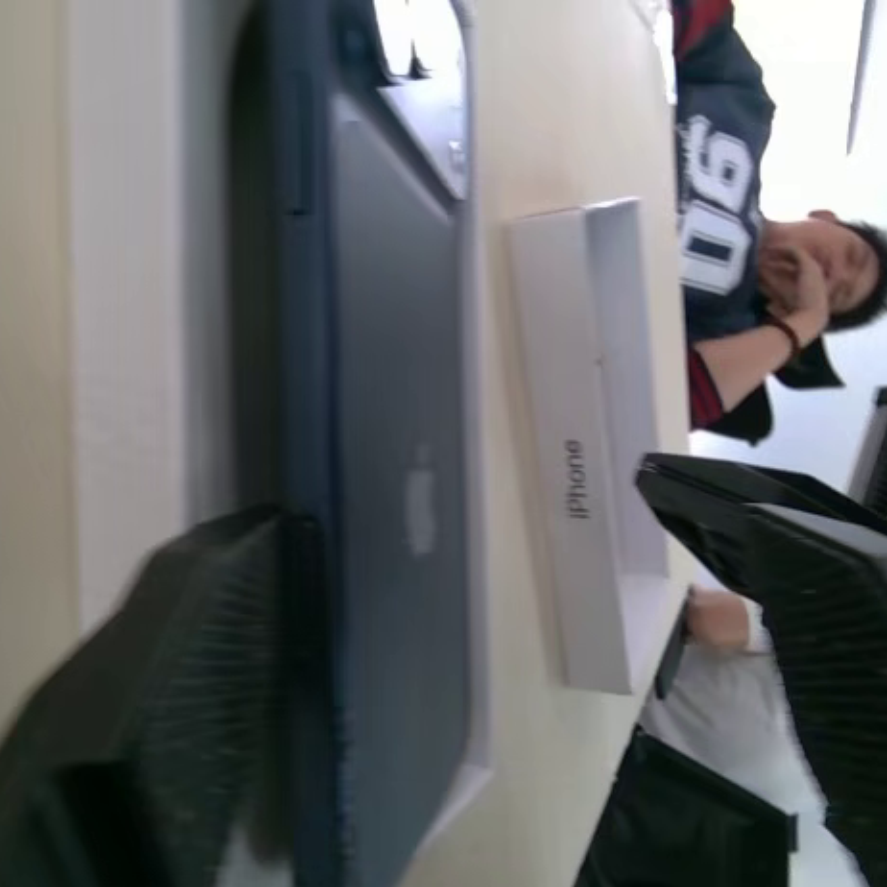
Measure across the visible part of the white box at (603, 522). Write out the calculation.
True span ≈ 18.9 cm
Endpoints: (573, 209), (620, 692)
Apparent span = sqrt((620 - 573)^2 + (692 - 209)^2) = 485 px
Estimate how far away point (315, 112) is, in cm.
9.0
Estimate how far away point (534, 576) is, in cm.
28.4
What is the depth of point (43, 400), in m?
0.10
